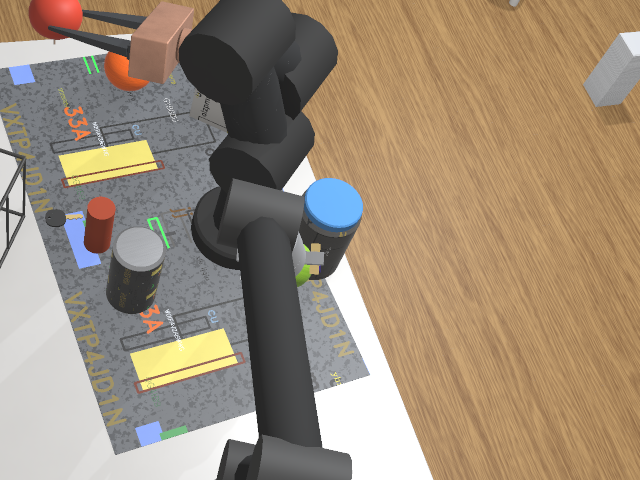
The z-distance from the camera to the surface at (272, 383) is 0.87 meters.
Measured point to point, the cylinder seen at (99, 225) and the can seen at (135, 269) are 0.11 meters apart.
The photo places the cylinder seen at (99, 225) at a depth of 1.30 meters.
The surface at (231, 59) is at a depth of 1.10 meters.
In camera coordinates, the surface at (365, 366) has a depth of 1.37 meters.
The can seen at (135, 269) lies at roughly 1.22 meters from the camera.
